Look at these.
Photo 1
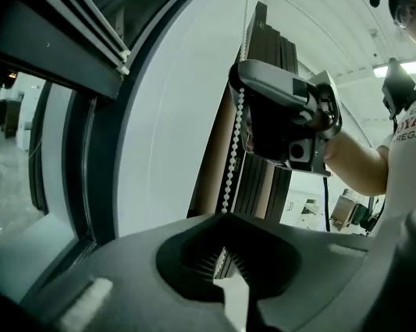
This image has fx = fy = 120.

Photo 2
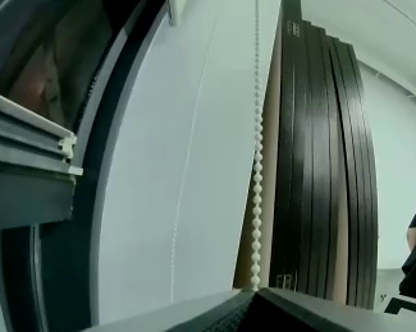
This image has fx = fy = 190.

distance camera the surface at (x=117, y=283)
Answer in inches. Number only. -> 11.9
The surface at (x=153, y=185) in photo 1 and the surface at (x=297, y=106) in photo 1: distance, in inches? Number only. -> 15.3
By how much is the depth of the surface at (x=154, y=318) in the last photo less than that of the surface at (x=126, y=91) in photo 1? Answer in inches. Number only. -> 7.4
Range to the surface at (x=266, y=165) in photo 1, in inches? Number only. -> 20.9
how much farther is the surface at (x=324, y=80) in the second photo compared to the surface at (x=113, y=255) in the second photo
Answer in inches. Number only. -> 9.1
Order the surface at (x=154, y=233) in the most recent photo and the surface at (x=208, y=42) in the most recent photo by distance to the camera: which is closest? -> surface at (x=154, y=233) in the most recent photo
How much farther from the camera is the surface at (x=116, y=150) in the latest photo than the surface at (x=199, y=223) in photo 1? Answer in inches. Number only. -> 9.9
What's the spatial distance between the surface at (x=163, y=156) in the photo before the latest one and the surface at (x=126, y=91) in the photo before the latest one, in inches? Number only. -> 8.4
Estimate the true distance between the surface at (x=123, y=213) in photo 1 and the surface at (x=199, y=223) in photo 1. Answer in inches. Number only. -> 16.4
